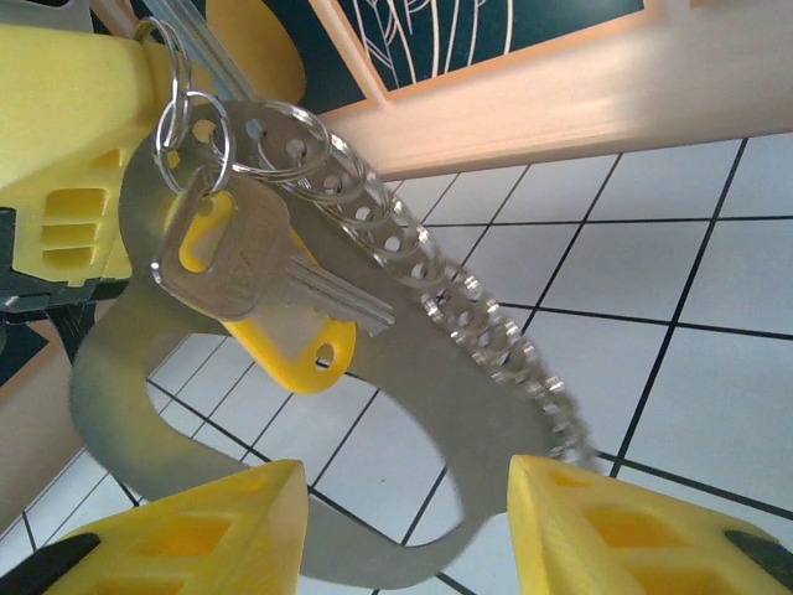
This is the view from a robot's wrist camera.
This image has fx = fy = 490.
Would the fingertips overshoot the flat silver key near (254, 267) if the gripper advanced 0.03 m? Yes.
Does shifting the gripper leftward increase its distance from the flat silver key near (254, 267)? No.
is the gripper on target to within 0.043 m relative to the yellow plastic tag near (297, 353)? Yes.
